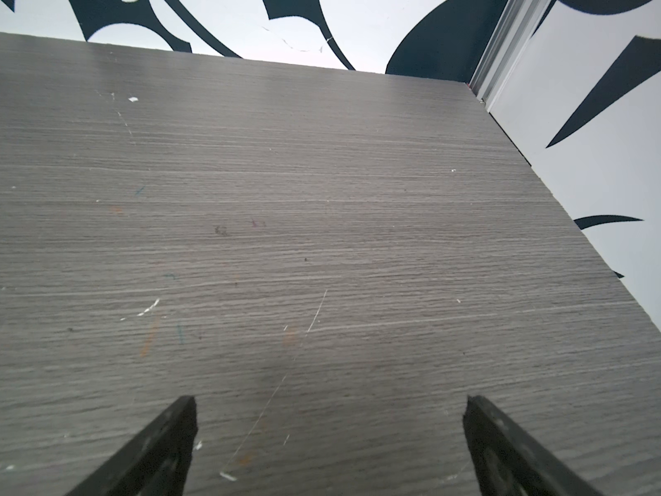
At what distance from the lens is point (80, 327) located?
143 millimetres

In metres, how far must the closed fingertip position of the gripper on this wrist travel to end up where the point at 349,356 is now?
0.059

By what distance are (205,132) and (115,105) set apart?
0.089 metres

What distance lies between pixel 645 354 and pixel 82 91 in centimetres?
49.7

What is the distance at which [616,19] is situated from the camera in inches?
10.84

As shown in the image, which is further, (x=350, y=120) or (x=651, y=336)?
(x=350, y=120)

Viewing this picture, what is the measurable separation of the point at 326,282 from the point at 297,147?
0.464ft

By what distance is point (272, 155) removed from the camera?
0.817 feet

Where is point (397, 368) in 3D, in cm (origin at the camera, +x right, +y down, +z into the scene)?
(3.7, 6.2, 15.2)

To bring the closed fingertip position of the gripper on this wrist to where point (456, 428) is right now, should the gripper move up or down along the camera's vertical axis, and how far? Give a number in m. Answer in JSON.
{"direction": "down", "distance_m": 0.033}

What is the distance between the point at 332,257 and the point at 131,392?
12.5 cm

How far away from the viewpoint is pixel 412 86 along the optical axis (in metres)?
0.379

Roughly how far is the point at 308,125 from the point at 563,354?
0.898ft

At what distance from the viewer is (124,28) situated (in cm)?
34.1

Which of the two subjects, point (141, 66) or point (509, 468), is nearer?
point (509, 468)

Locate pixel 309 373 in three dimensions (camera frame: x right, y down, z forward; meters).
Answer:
(-0.011, 0.061, 0.144)

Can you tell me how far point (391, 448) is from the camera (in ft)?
0.423

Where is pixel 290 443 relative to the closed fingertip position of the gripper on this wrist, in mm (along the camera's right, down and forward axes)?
(-18, 32, 31)

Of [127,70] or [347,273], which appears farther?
[127,70]

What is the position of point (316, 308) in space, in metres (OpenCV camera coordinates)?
(-0.009, 0.034, 0.167)

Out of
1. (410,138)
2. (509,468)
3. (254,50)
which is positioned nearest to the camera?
(509,468)

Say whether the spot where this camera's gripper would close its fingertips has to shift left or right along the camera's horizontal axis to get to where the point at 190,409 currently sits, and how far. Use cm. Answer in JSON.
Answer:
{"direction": "left", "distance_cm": 4.5}

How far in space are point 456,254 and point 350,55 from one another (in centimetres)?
32.3

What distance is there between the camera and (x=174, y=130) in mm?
251

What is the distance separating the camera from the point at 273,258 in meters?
0.183

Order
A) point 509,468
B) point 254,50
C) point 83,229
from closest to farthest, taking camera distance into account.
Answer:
point 509,468 < point 83,229 < point 254,50

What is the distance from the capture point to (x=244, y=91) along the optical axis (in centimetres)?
31.0
